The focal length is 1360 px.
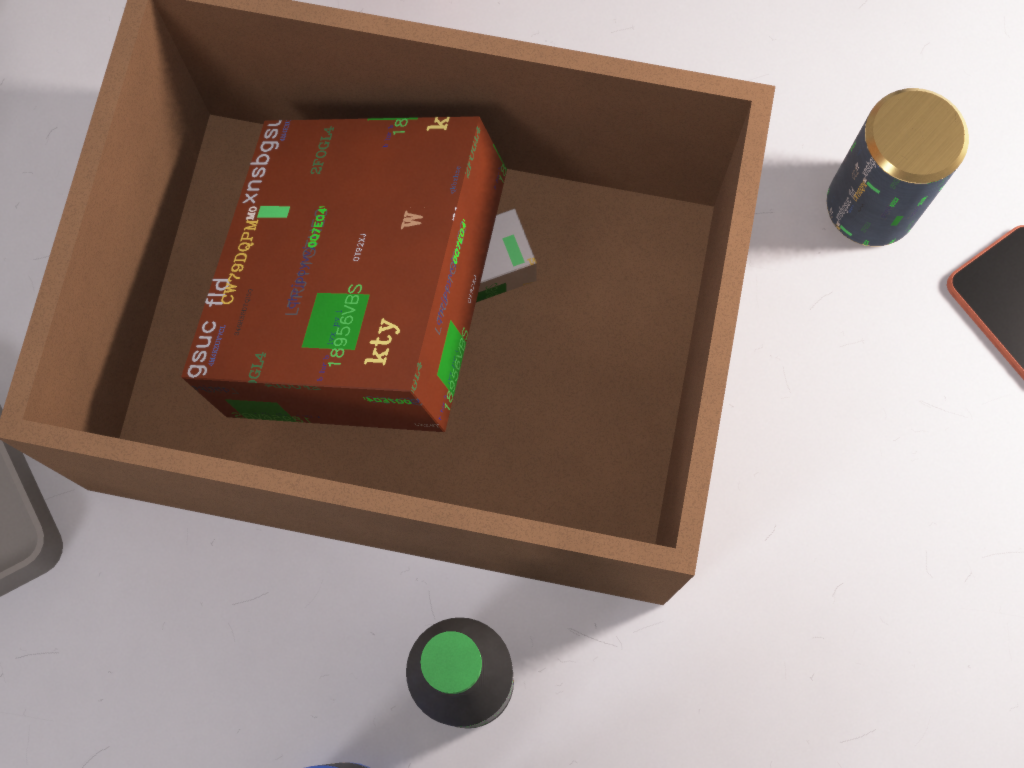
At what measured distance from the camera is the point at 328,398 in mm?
829

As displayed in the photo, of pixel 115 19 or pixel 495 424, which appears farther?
pixel 115 19

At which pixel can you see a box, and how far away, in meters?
[350, 273], 0.844 meters

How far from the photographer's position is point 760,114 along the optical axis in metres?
0.814

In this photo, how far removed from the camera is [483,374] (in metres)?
0.947

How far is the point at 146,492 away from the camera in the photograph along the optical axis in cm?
87.7

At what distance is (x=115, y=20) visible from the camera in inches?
40.26

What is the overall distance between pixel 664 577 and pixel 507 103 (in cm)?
32.5

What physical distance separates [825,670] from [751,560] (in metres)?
0.086

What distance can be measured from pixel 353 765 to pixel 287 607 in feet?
0.406

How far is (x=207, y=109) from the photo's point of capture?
3.252 feet

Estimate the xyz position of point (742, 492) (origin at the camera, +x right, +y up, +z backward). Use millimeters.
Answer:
(157, -74, -928)

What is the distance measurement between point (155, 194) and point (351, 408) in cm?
21.6

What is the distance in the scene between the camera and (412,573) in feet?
3.004

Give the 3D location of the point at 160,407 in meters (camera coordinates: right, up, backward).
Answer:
(-0.244, -0.016, -0.943)

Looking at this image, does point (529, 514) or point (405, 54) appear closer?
point (405, 54)

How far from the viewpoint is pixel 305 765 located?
2.901 feet

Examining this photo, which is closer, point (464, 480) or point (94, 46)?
point (464, 480)
